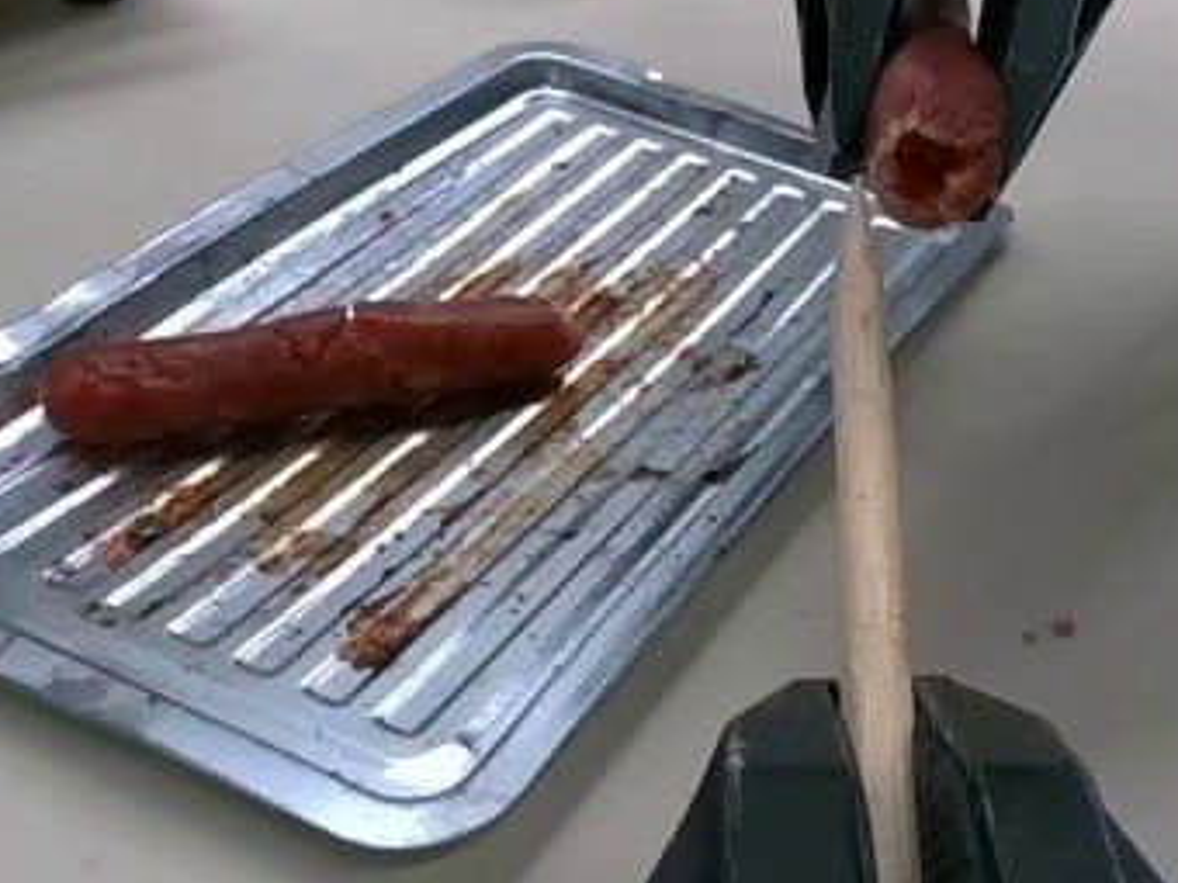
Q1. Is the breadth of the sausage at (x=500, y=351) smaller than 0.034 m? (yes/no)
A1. Yes

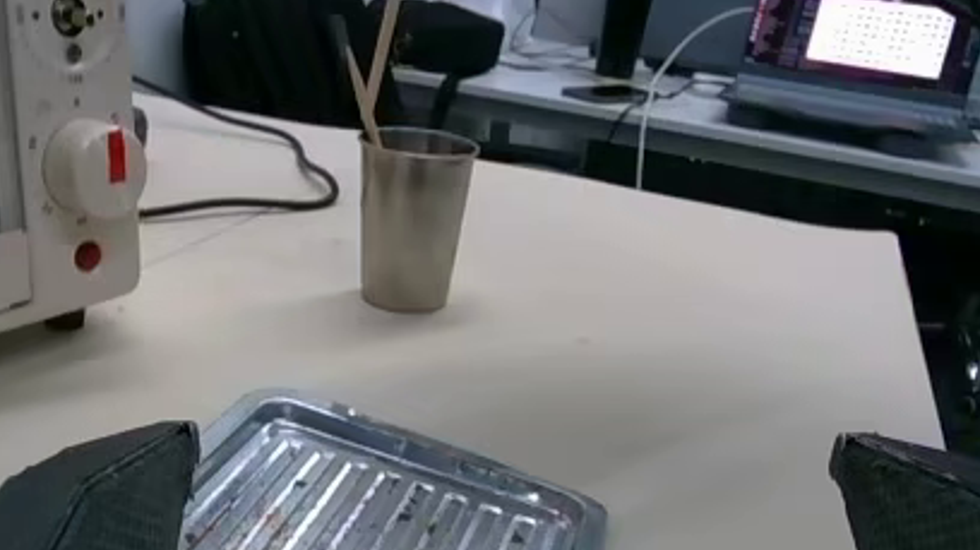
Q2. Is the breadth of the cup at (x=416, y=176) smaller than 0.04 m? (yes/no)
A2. No

